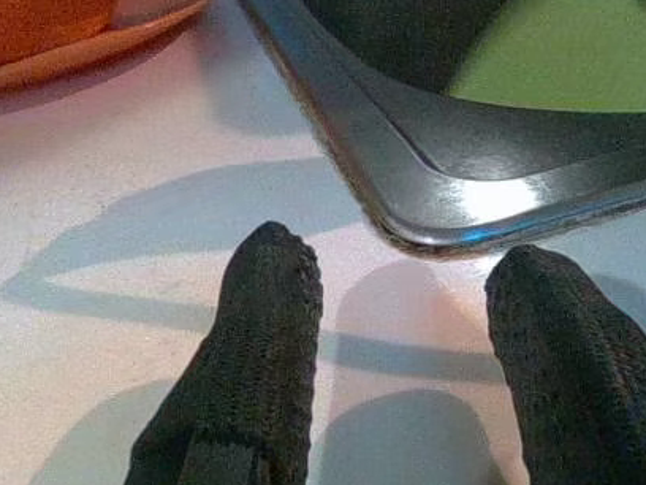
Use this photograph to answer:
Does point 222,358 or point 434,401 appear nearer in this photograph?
point 222,358

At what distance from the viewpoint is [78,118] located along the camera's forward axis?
0.25 meters

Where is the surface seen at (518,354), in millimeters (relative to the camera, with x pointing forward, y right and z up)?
(89, 27, -16)

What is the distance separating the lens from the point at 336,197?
184 mm

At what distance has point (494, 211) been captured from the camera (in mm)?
164

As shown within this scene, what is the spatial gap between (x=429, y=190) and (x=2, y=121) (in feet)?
0.57

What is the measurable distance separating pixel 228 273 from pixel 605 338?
2.21 inches

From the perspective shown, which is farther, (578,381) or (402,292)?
(402,292)

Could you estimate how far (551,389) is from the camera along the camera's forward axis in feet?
0.25

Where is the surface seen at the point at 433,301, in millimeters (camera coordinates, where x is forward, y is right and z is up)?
(143, 25, -13)

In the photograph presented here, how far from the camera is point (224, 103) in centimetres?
25.0

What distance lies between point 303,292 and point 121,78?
0.712ft

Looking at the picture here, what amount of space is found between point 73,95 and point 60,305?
14.2 cm

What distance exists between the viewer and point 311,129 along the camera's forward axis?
0.737ft

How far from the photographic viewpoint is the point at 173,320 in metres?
0.14

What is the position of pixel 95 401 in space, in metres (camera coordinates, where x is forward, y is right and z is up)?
(0.129, -0.045, -0.032)

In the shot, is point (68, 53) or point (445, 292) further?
point (68, 53)

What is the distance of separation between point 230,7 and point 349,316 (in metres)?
0.28

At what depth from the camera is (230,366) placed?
7.1 centimetres

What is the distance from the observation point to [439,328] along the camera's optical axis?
136mm

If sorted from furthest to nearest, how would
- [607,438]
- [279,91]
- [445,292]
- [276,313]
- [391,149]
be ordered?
[279,91] → [391,149] → [445,292] → [276,313] → [607,438]

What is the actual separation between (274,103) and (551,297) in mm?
182

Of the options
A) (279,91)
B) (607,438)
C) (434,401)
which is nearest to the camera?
(607,438)
